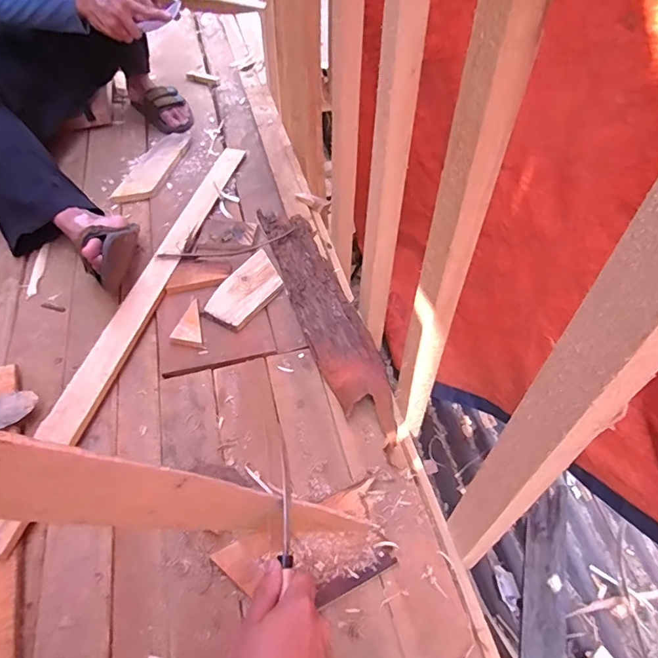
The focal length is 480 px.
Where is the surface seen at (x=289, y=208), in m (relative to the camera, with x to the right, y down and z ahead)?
(-0.087, -0.264, 1.062)

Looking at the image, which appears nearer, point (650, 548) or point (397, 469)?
point (397, 469)

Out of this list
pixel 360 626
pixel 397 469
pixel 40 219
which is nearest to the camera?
pixel 360 626

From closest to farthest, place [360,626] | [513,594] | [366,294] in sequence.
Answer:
[360,626], [366,294], [513,594]

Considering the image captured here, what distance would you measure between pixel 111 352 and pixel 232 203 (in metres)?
0.449

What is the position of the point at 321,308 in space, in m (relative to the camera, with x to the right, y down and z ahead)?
(-0.013, -0.036, 0.841)

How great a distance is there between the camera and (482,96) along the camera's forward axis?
1.212ft

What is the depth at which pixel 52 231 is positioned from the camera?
98.3cm

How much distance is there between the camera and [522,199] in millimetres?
999

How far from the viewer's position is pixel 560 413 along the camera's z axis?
35.8 centimetres

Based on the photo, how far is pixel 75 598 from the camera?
601 millimetres

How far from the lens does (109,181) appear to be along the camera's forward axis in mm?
1134

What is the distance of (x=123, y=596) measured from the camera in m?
0.606

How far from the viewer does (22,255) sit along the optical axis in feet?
3.165

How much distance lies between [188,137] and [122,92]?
351mm

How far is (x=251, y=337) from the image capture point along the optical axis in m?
0.842

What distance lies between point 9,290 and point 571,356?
0.963 meters

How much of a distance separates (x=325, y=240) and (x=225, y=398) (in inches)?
16.43

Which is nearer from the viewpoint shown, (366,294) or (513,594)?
(366,294)

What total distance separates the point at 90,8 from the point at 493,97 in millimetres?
978

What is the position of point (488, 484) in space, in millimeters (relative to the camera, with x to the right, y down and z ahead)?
(166, 162, 503)

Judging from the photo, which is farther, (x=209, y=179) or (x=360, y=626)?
(x=209, y=179)

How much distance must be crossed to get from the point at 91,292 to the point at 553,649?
111.2 centimetres
